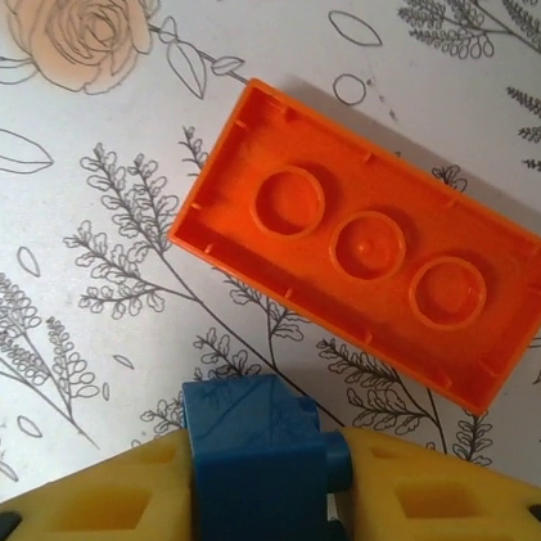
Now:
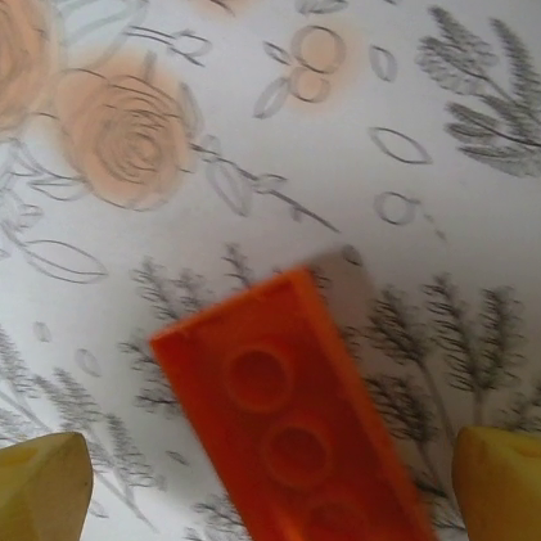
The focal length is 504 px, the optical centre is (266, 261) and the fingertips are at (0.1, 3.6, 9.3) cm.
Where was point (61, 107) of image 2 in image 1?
out of view
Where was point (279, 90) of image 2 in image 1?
out of view
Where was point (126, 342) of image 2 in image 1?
[71, 236]
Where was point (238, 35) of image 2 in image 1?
out of view
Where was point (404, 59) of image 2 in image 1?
out of view
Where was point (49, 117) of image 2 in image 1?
out of view
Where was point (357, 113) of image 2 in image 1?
out of view
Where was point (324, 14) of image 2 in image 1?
out of view
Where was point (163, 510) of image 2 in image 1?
[106, 423]
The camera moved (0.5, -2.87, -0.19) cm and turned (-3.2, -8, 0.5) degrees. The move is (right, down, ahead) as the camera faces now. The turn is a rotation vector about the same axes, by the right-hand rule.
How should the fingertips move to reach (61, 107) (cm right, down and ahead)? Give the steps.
In image 1: out of view, so can't triangulate
Depth by eye ≈ 10.5 cm
Right of the camera = (x - centre x) · depth / focal length = (61 - 266) · 10.5 / 504 = -4.3 cm
Down from the camera = (y - centre y) · depth / focal length = (107 - 261) · 10.5 / 504 = -3.2 cm
From the fingertips = (right, down, depth) - fingertips = (-4.3, -3.2, 10.5) - (0.1, 3.6, 9.3) = (-4.4, -6.8, 1.2) cm
Is that point where the fingertips would close? no
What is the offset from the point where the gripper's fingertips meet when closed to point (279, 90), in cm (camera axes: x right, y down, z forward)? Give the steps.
In image 1: out of view, so can't triangulate
Depth by eye ≈ 9.4 cm
Right of the camera = (x - centre x) · depth / focal length = (279 - 266) · 9.4 / 504 = 0.2 cm
Down from the camera = (y - centre y) · depth / focal length = (90 - 261) · 9.4 / 504 = -3.2 cm
From the fingertips = (right, down, depth) - fingertips = (0.2, -3.2, 9.4) - (0.1, 3.6, 9.3) = (0.1, -6.8, 0.1) cm
Is that point where the fingertips would close? no
